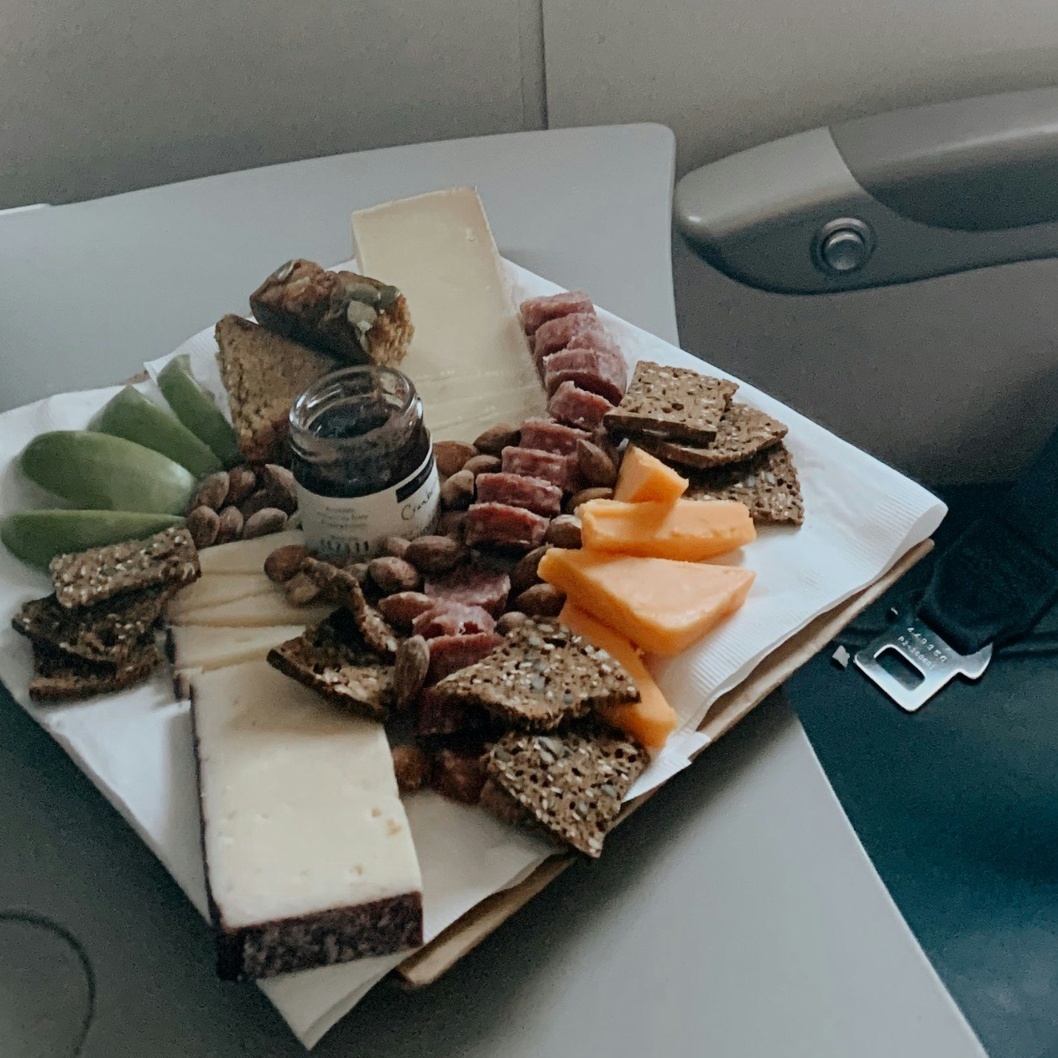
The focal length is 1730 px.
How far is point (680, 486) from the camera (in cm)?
49.5
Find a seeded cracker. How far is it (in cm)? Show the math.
Position in the image: (542, 678)
Edge pixels: (433, 689), (630, 676)
Size in the image = sqrt((630 - 433)^2 + (689 - 676)^2) = 197 px
Actual size: about 5.0 cm
Distance from the camera = focal length * actual size / size in the image = 1730 * 5.0 / 197 = 43.9 cm
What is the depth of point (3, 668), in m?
0.457
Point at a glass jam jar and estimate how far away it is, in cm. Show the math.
Position in the image: (362, 460)
Edge pixels: (357, 366), (366, 555)
Size in the image = sqrt((366 - 357)^2 + (555 - 366)^2) = 189 px
Actual size: about 5.3 cm
Distance from the camera = focal length * actual size / size in the image = 1730 * 5.3 / 189 = 48.5 cm
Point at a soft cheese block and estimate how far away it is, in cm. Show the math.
Position in the image: (299, 827)
Edge pixels: (247, 668), (343, 961)
Size in the image = sqrt((343 - 247)^2 + (961 - 668)^2) = 308 px
Actual size: about 7.3 cm
Distance from the camera = focal length * actual size / size in the image = 1730 * 7.3 / 308 = 41.0 cm
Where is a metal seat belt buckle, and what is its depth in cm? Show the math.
Position in the image: (915, 659)
Edge pixels: (834, 653), (985, 665)
Size in the image = sqrt((985 - 834)^2 + (665 - 653)^2) = 151 px
Actual size: about 5.6 cm
Distance from the camera = focal length * actual size / size in the image = 1730 * 5.6 / 151 = 64.2 cm
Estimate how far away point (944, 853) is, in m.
0.576
